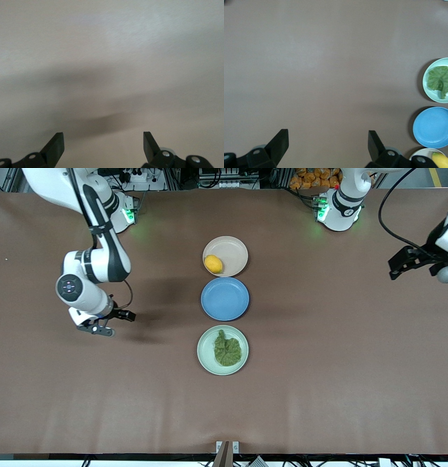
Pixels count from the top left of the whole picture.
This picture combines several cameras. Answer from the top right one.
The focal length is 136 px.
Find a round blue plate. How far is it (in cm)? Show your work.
Position in the image: (431, 128)
Edge pixels: (430, 107), (430, 147)
Size in pixels = 147 - 107 = 40 px
Physical size ~ 18.9 cm
Depth = focal length * physical size / size in pixels = 136 * 18.9 / 40 = 64.3 cm
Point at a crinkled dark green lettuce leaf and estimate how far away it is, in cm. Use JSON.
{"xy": [438, 80], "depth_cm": 59.6}
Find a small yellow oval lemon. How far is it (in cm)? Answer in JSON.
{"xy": [440, 159], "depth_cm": 60.7}
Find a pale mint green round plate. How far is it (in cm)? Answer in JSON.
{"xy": [430, 92], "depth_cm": 60.5}
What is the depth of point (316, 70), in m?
0.629
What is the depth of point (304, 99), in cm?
64.8
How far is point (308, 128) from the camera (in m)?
0.664
